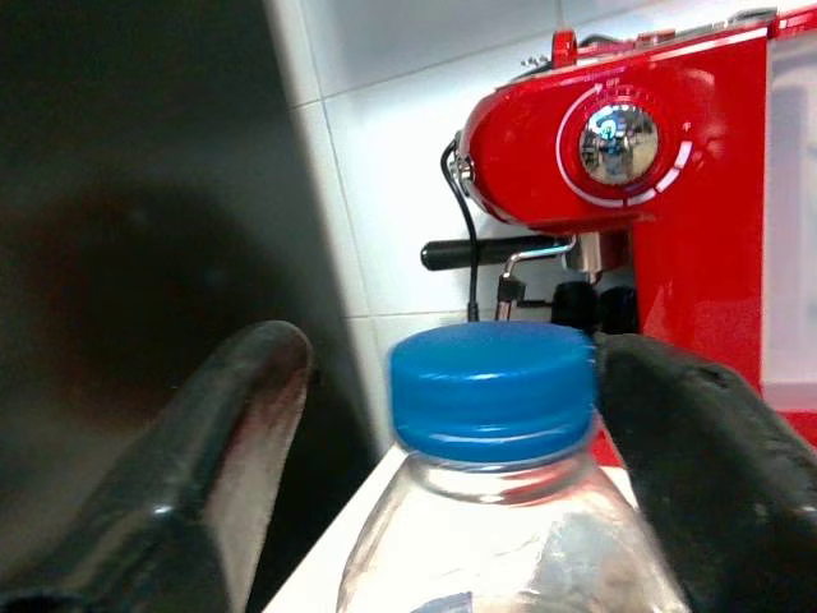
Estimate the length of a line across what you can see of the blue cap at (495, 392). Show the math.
Physical span ≈ 3.4 cm
Endpoints: (392, 392), (596, 392)
Span in the image = 596 - 392 = 204 px
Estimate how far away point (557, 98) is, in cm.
30.2
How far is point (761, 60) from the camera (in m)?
0.258
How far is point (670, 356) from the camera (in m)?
0.081
